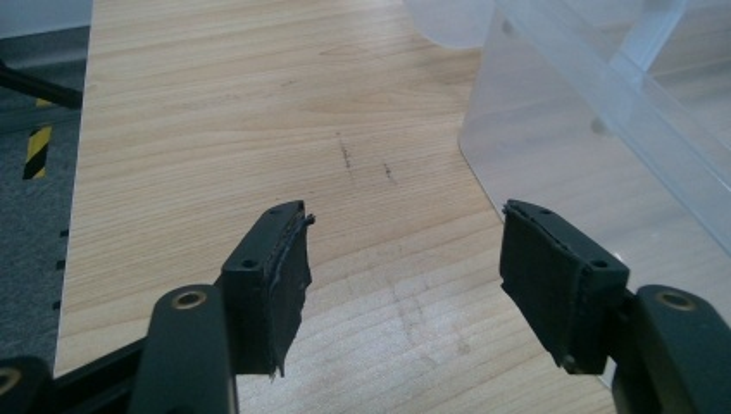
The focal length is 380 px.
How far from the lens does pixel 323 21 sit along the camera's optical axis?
298 mm

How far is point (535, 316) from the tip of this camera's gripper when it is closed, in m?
0.044

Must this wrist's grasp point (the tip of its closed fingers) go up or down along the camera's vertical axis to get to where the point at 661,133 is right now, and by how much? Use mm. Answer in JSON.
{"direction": "up", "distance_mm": 27}

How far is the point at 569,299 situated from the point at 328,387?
0.372 ft

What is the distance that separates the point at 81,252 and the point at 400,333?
0.531ft

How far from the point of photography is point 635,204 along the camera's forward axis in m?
0.122

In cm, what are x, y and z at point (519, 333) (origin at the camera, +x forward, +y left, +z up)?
(16.7, -6.9, -5.7)

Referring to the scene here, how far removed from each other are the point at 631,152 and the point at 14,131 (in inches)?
54.17

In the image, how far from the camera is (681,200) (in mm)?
98

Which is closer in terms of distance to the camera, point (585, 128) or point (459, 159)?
point (585, 128)

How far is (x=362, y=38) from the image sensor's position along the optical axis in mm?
287

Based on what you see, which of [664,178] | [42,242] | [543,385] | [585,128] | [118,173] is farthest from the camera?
[42,242]

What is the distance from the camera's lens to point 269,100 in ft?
0.811

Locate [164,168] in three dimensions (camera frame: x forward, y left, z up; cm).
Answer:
(21.5, 11.7, 2.2)

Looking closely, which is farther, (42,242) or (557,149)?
(42,242)

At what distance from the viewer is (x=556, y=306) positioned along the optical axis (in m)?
0.078

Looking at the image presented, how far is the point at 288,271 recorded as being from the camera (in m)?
0.083

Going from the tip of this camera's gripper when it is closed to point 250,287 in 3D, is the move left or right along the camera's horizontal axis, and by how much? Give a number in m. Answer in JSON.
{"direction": "left", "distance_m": 0.031}

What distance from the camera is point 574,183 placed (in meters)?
0.146

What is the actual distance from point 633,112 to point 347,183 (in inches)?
5.40

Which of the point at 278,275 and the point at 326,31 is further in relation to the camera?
the point at 326,31

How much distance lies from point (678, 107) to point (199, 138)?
226 mm

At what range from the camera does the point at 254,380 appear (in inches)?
6.11

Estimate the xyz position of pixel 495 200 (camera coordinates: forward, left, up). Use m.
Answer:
(0.202, -0.070, 0.003)

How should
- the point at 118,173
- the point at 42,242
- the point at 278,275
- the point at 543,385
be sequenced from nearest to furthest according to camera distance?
the point at 278,275
the point at 543,385
the point at 118,173
the point at 42,242

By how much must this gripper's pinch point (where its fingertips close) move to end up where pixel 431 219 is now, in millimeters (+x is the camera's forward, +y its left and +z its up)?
(86, -25, 0)

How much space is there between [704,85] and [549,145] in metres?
0.208
